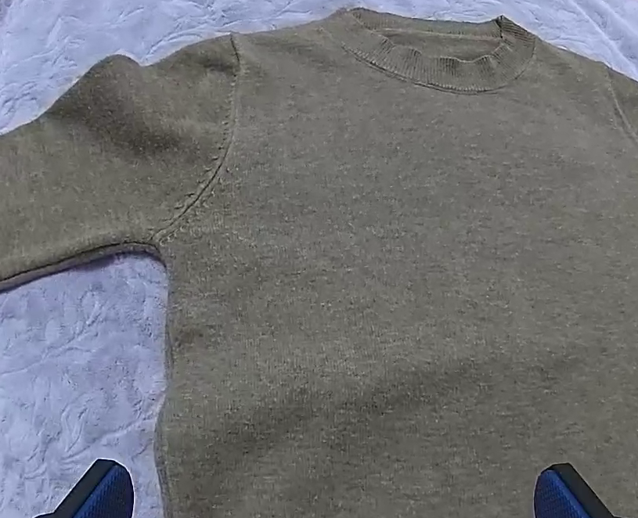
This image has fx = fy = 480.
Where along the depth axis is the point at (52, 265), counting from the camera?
Approx. 28.4 centimeters.

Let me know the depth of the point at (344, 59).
Approx. 35.9 centimeters.

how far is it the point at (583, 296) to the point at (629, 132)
Approx. 18.9 centimeters.

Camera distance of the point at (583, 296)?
Approx. 28.2 centimeters.

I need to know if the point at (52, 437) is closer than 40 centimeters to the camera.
Yes.

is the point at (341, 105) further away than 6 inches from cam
Yes.

